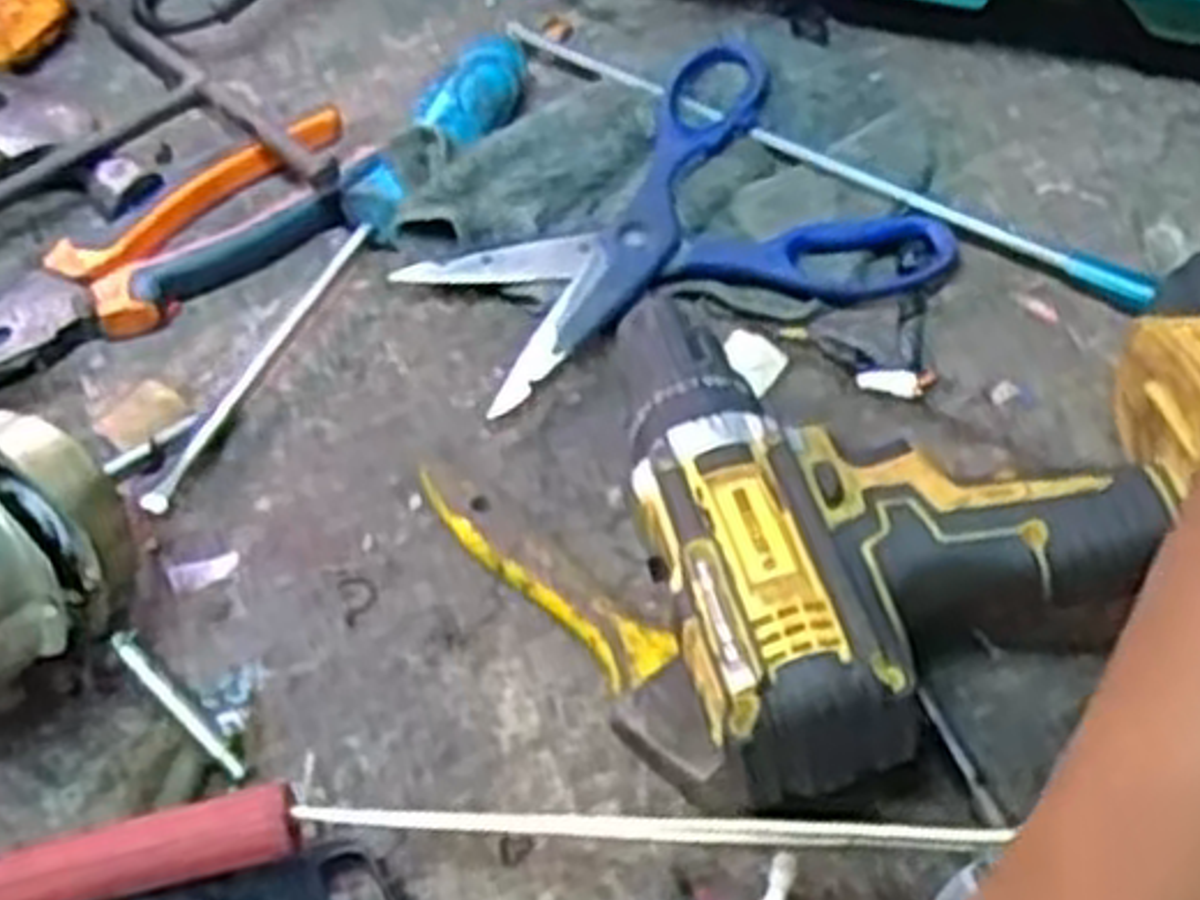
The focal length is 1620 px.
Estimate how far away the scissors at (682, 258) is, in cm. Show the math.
Edges: (403, 284), (740, 40)
Actual size across the view ≈ 16.0 cm
Apparent size = √((740 - 403)² + (284 - 40)²) = 416 px
Distance = focal length × actual size / apparent size = 1620 × 16.0 / 416 = 62.3 cm
